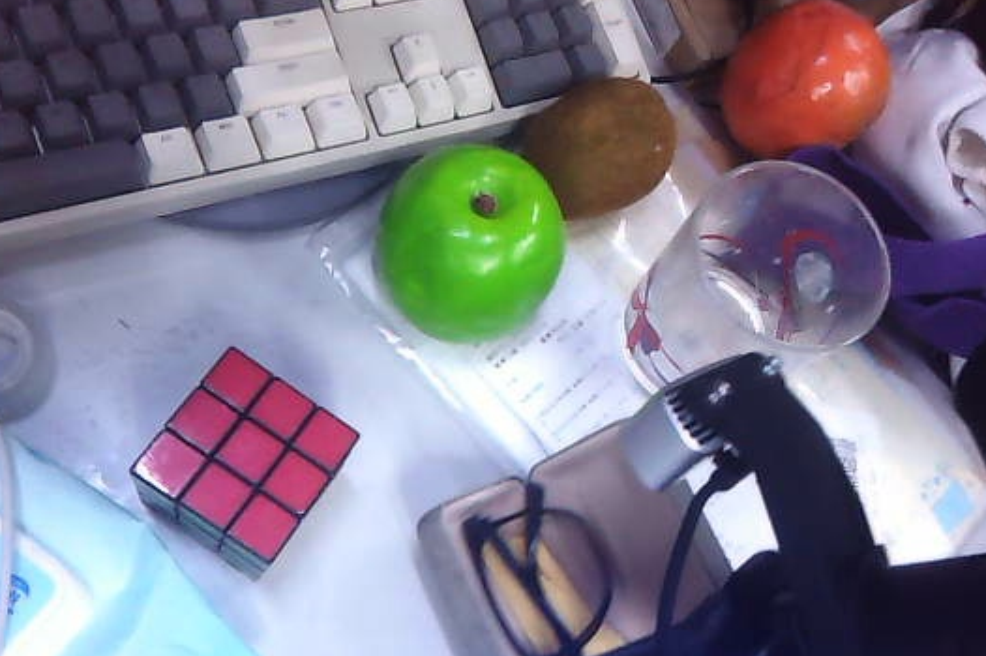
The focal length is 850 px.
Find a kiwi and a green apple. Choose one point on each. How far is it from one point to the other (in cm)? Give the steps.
Kiwi: pixel (604, 145), depth ≈ 37.1 cm
Green apple: pixel (471, 240), depth ≈ 32.9 cm
Gap in the image plane ≈ 7.8 cm
Depth gap = 37.1 − 32.9 = 4.2 cm
Distance = √(gap in the image plane² + depth gap²) = √(7.8² + 4.2²) = 8.9 cm
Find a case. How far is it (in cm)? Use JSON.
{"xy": [450, 570], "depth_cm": 34.6}
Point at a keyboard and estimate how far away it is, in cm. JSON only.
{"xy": [105, 85], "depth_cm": 33.6}
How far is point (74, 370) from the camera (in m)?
0.345
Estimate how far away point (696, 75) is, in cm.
46.2
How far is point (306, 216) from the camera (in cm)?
38.1
